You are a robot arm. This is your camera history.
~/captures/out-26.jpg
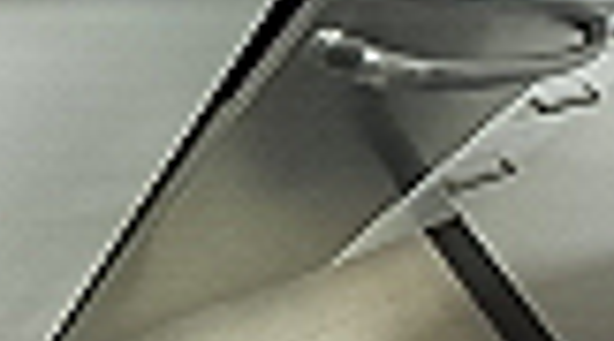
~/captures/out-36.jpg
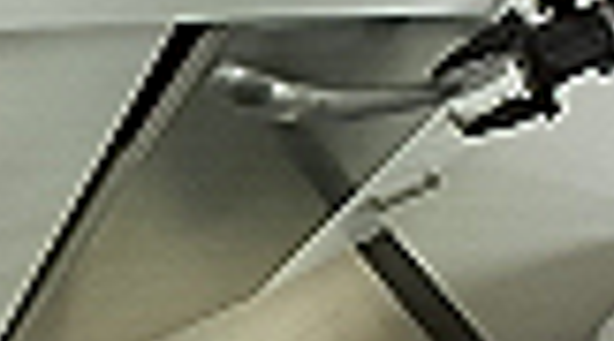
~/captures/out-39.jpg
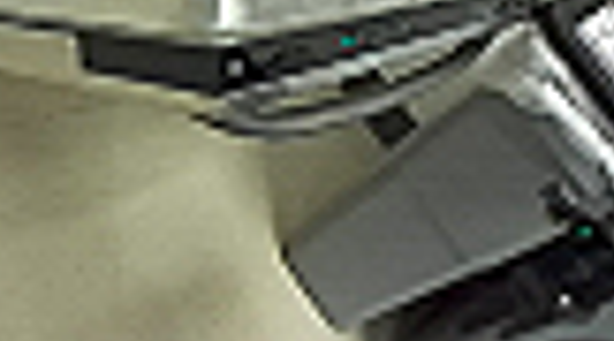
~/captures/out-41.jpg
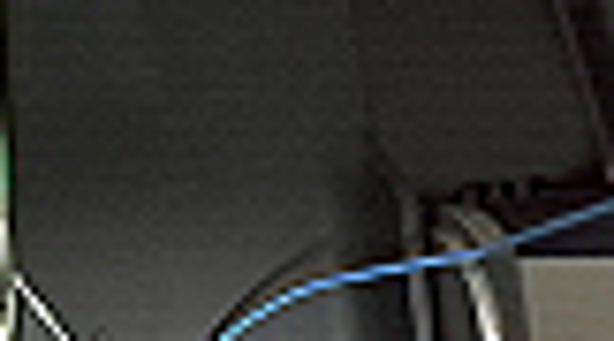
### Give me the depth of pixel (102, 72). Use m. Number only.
0.41

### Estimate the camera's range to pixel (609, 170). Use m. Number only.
0.50

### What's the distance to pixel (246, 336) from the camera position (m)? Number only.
0.40

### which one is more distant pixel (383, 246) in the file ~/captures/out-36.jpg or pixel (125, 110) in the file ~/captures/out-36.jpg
pixel (383, 246) in the file ~/captures/out-36.jpg

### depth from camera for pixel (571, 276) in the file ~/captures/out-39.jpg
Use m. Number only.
0.67

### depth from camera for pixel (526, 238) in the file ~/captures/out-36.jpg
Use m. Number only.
1.52

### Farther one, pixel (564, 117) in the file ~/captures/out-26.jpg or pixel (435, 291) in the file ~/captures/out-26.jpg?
pixel (435, 291) in the file ~/captures/out-26.jpg

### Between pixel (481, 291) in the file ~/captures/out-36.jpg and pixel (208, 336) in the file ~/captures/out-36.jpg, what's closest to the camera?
pixel (208, 336) in the file ~/captures/out-36.jpg

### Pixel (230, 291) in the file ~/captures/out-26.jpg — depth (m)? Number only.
1.14

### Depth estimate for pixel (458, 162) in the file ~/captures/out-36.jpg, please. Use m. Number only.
1.55

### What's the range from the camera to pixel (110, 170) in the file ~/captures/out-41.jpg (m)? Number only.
0.40

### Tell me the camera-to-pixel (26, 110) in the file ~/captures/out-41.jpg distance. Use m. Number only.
0.40

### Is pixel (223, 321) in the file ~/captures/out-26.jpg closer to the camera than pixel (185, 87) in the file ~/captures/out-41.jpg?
No

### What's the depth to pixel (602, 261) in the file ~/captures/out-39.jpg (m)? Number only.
0.64

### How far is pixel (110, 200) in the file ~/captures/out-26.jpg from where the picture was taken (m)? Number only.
0.64

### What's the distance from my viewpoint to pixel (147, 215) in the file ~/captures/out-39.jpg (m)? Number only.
1.18

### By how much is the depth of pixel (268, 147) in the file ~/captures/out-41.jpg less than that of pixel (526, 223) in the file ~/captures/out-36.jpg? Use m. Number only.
1.10

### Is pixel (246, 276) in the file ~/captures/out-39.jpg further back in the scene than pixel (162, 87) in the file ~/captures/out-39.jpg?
Yes

